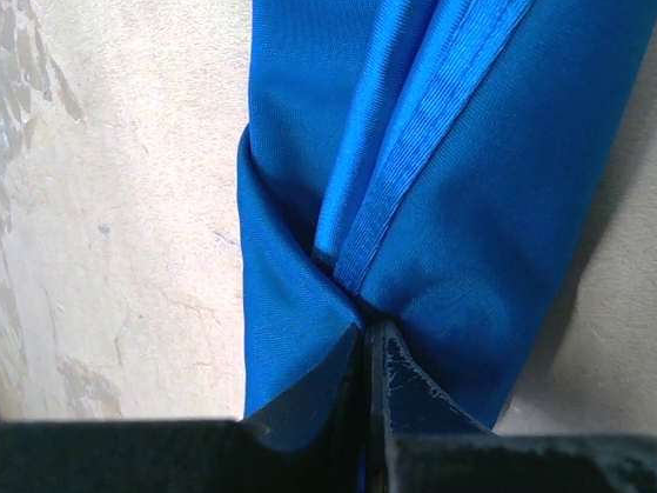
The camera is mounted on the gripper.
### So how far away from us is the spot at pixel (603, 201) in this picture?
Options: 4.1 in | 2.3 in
4.1 in

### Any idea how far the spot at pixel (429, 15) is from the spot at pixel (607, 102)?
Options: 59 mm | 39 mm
39 mm

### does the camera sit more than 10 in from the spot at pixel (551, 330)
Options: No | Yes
No

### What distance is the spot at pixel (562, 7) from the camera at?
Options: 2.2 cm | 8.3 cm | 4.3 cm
8.3 cm

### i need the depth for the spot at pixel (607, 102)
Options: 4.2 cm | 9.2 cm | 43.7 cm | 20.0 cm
9.2 cm

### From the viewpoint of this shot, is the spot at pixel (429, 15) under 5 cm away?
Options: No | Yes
No

